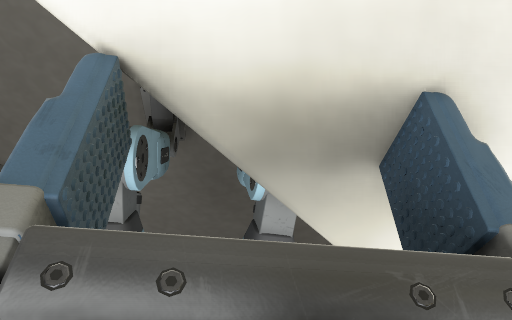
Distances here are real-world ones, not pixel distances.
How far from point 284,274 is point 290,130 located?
0.077 metres

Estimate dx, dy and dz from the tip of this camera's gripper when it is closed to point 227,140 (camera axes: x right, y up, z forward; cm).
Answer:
(-1.4, -0.7, 0.9)

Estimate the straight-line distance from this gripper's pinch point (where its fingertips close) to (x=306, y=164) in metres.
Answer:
0.030

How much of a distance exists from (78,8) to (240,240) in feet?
0.258

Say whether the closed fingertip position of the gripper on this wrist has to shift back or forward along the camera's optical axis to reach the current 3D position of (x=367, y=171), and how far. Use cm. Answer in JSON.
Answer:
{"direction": "forward", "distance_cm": 2.2}

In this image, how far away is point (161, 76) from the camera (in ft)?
0.388

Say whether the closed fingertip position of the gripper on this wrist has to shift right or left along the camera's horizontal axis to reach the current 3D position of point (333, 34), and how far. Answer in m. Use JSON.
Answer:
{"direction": "right", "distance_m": 0.018}

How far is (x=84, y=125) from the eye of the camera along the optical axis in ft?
0.298

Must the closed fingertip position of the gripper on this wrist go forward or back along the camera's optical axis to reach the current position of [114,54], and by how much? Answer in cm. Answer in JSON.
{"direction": "back", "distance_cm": 1.8}

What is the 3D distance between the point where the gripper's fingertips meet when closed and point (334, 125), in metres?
0.024

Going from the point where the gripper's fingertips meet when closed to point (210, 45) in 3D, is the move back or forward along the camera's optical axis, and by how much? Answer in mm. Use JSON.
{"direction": "back", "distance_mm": 21}

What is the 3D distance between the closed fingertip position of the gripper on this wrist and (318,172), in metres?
0.037

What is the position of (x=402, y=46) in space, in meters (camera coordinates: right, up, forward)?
(0.043, 0.033, 0.110)

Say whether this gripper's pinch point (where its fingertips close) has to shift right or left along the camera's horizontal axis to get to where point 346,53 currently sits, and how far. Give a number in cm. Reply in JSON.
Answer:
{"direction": "right", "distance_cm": 2.3}

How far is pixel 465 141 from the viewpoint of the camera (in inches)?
4.17

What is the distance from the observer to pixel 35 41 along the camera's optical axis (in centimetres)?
105.7

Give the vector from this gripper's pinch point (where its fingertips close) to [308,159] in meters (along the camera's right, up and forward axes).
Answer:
(0.017, -0.014, 0.017)

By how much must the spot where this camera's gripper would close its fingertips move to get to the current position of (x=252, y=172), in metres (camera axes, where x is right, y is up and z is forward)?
(-0.005, -0.019, 0.024)

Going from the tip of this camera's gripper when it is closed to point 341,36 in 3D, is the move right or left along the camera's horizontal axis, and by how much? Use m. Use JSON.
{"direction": "right", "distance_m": 0.021}

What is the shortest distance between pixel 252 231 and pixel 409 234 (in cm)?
67.6
